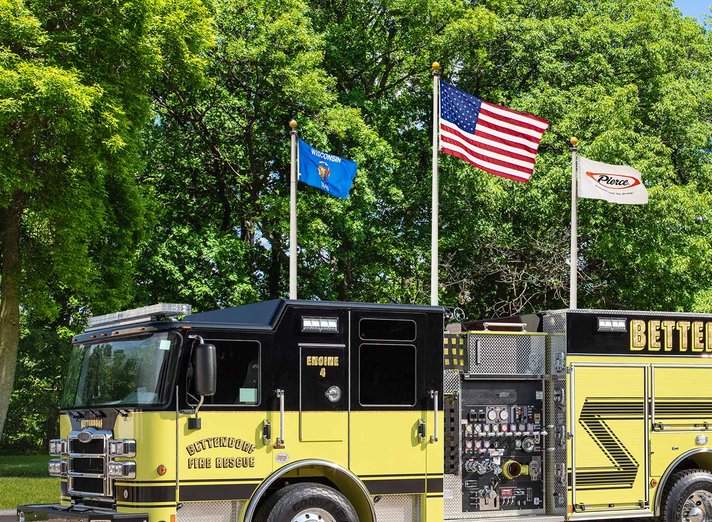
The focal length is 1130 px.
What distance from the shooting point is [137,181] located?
1364 inches

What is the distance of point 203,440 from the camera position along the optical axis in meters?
10.9

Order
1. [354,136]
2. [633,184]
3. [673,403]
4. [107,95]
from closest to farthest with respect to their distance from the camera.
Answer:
1. [673,403]
2. [633,184]
3. [107,95]
4. [354,136]

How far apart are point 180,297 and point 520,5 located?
1519 centimetres

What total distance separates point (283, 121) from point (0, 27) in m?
9.32

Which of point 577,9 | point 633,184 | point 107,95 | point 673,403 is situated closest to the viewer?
point 673,403

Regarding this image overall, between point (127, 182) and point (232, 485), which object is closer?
point (232, 485)

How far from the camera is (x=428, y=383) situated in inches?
477

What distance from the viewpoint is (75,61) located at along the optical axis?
86.7 feet

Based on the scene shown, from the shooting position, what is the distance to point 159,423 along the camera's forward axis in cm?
1082

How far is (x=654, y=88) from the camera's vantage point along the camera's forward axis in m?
37.1

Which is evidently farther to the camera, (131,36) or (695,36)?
(695,36)

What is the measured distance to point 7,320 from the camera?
28970 mm

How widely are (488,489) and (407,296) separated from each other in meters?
22.0

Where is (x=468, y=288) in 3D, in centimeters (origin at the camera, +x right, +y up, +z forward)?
(357, -88, 3584)

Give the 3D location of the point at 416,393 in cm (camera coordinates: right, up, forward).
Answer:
(64, -141, 1205)

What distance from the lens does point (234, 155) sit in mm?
34351

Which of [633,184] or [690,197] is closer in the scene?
[633,184]

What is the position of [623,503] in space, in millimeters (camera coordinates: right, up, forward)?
(3077, -2791, 12858)

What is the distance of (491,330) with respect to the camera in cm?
1291

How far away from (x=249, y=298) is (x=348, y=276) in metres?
3.48

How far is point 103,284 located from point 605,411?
64.7 ft

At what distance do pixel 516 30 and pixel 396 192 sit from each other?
780cm
